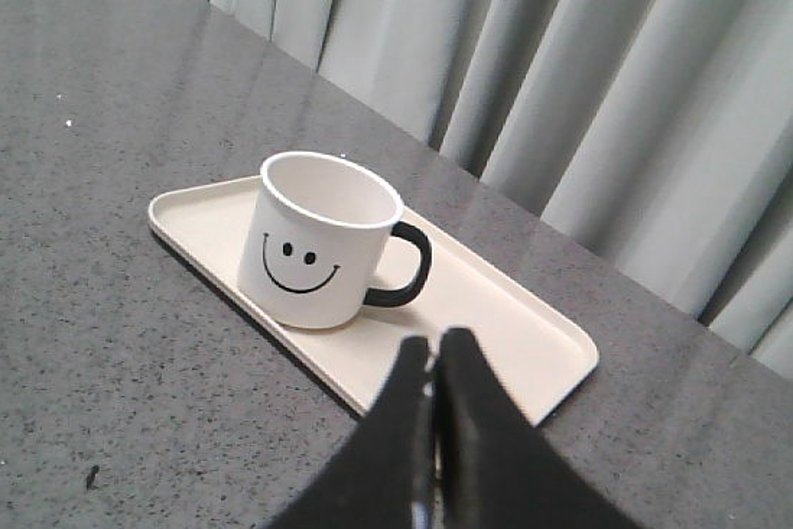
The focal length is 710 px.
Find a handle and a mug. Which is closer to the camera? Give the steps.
Handle: at (380, 298), depth ≈ 48.7 cm
Mug: at (322, 243), depth ≈ 42.3 cm
Compare the depths: 42.3 < 48.7
Answer: mug
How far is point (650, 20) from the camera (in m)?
0.659
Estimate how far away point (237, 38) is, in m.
0.922
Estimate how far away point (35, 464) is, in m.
0.322
